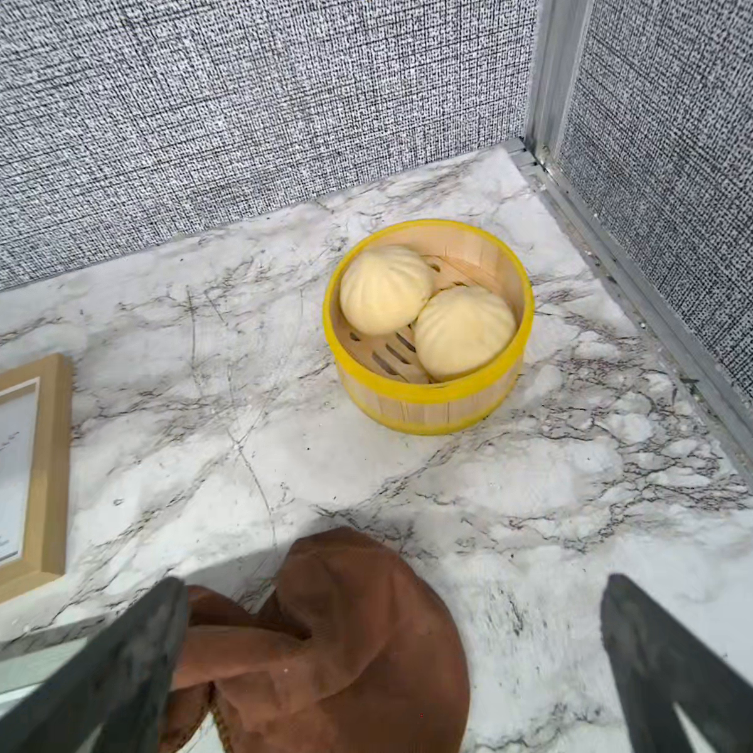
camera to the reddish-brown cloth distance pls
~22.8 centimeters.
will need to grip the yellow steamer basket, how wide is it
~15.6 centimeters.
The yellow steamer basket @ x=425, y=405 to the reddish-brown cloth @ x=353, y=639, how far?
~13.8 centimeters.
